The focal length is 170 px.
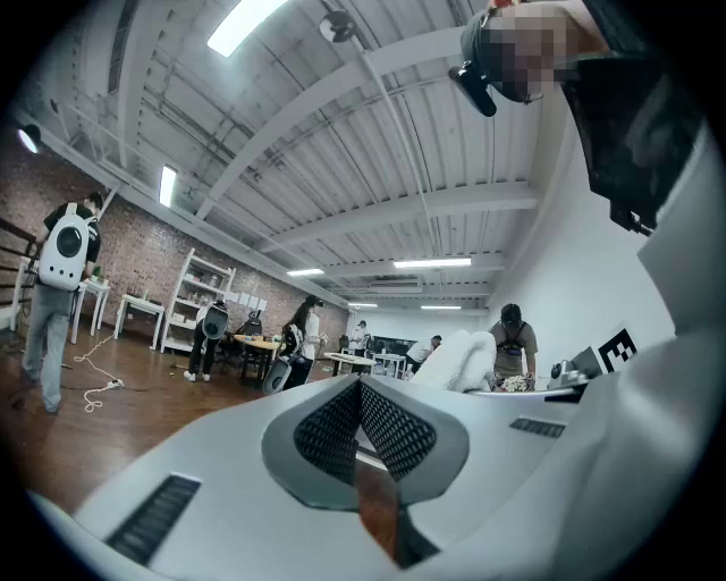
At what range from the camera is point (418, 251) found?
3498 millimetres

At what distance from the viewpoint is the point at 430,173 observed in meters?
1.766

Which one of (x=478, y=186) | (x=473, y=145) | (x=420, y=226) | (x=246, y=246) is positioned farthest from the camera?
(x=246, y=246)

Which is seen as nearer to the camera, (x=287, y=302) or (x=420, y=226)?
(x=420, y=226)

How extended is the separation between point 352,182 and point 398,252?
1.967 metres

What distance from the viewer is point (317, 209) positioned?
2731mm

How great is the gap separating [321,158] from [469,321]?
211.53 inches

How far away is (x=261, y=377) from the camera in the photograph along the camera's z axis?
2.548 meters

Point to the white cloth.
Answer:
(462, 359)

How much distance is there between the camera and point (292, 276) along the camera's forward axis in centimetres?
539.0

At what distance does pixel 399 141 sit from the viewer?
145.6 centimetres

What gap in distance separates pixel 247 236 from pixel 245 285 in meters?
1.315

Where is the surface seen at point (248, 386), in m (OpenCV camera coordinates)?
(-1.862, 1.665, 2.301)

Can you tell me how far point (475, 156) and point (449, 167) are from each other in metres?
0.327

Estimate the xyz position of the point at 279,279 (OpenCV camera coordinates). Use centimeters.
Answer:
(-257.9, -21.6, 510.4)

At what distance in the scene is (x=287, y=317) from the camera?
208.90 inches

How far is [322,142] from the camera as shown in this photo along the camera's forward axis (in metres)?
1.574

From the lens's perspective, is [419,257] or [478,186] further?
[419,257]
